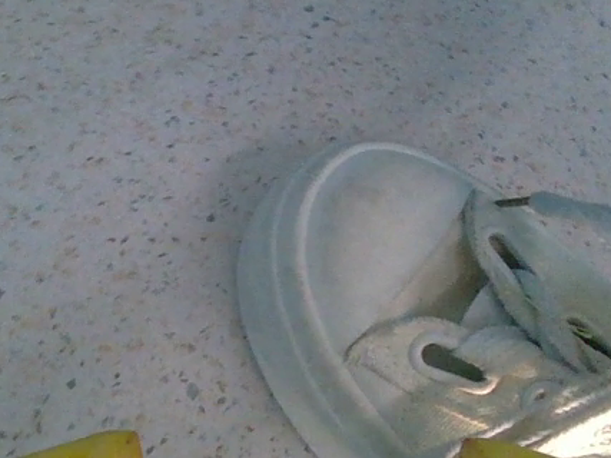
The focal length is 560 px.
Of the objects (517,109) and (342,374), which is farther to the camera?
(517,109)

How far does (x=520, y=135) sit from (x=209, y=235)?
0.458 ft

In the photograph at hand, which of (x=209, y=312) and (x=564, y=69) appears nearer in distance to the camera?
(x=209, y=312)

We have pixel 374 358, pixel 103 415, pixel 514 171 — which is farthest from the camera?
pixel 514 171

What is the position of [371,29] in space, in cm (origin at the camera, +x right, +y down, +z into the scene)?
(2.9, -8.8, 25.4)

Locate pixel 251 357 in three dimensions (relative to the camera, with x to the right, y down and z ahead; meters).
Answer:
(-0.019, 0.044, 0.188)

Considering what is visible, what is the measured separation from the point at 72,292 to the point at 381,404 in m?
0.11

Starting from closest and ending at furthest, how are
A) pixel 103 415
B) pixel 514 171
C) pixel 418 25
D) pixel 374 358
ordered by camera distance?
1. pixel 374 358
2. pixel 103 415
3. pixel 514 171
4. pixel 418 25

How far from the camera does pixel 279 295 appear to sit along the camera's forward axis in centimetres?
16.1

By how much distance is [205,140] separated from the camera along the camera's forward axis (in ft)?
0.72

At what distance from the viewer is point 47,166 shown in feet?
0.67

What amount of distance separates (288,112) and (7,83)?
0.360ft

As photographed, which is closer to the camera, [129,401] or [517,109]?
[129,401]

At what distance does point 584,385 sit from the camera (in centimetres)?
12.8

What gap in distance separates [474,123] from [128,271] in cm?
15.4

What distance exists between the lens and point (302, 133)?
226 mm

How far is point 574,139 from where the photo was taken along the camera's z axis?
24.7cm

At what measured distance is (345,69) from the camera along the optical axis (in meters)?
0.24

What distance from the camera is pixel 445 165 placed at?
0.565 ft

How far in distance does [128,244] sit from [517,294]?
0.13 meters

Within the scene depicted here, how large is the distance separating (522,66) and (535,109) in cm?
2.3

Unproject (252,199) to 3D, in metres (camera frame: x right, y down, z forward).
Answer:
(-0.020, -0.011, 0.212)

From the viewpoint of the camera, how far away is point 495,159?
9.30 inches
